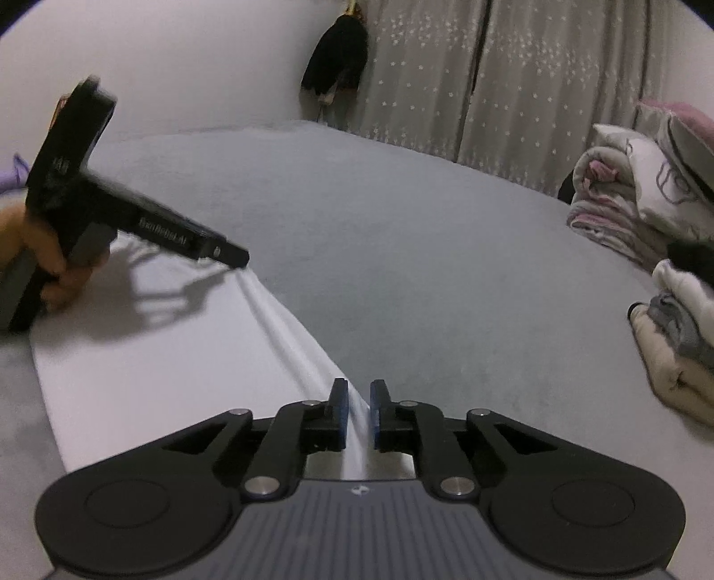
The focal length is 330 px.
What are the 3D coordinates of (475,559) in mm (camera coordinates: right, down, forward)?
(17, 37, 36)

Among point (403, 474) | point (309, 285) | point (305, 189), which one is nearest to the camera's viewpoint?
point (403, 474)

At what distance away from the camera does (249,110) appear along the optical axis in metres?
1.990

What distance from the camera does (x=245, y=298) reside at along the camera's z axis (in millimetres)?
228

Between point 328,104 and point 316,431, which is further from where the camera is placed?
point 328,104

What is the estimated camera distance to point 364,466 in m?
0.127

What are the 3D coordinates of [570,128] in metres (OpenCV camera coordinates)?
(1.466, -1.251, 1.708)

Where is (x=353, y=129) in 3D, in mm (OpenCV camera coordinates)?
(-48, -1505, 2515)

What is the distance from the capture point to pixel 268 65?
1.869 meters

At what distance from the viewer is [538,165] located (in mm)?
1950

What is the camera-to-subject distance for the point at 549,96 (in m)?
1.685

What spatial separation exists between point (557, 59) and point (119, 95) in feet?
9.065

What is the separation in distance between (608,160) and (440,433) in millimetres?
976

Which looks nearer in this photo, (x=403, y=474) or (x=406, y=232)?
(x=403, y=474)

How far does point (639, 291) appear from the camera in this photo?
1.469 feet

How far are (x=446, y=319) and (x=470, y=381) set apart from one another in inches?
2.75

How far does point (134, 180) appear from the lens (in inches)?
18.92

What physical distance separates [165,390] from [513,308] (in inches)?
11.65

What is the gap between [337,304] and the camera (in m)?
0.253

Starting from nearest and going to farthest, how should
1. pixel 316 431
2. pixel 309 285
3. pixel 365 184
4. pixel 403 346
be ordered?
pixel 316 431 → pixel 403 346 → pixel 309 285 → pixel 365 184

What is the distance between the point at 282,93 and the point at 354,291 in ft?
8.379

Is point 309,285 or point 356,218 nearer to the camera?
point 309,285

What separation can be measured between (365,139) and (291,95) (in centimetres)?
134.3
